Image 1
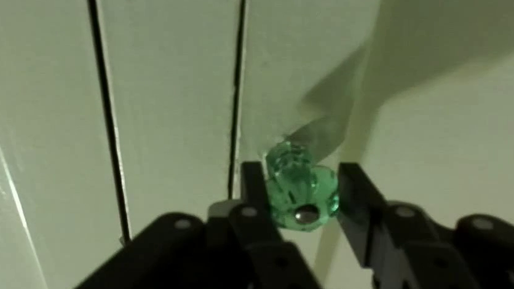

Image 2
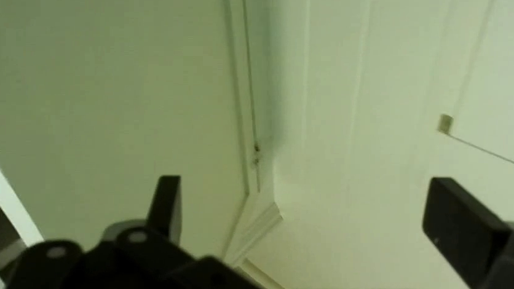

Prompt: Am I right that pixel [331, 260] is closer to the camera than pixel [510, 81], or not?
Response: no

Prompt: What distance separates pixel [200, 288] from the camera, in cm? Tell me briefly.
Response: Its depth is about 8.8cm.

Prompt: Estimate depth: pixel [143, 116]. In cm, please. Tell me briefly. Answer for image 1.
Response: Roughly 16.8cm from the viewpoint.

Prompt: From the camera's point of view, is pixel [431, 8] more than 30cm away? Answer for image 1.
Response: no

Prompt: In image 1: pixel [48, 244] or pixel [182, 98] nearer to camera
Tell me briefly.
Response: The nearer one is pixel [182, 98].

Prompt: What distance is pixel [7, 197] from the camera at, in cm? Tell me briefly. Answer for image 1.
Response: Estimated at 19.0cm.

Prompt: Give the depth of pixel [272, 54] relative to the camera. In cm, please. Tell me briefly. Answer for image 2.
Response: Maybe 65.5cm.

